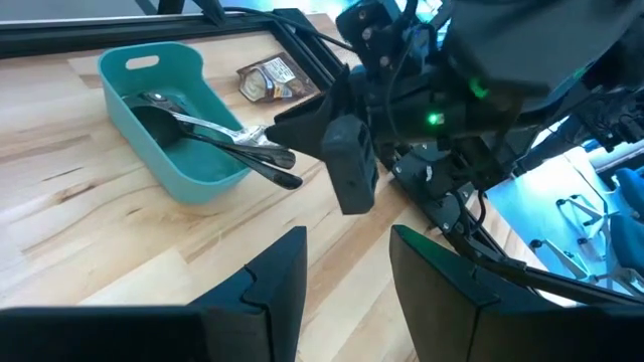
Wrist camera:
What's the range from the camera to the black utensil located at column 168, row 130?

31.5 cm

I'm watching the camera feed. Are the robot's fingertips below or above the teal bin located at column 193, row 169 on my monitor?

Below

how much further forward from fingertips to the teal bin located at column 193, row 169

21.7 cm

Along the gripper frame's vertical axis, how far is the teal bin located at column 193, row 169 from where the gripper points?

4.3 cm down

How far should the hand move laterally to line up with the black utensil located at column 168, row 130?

16.2 cm left

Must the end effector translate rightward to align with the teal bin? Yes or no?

No

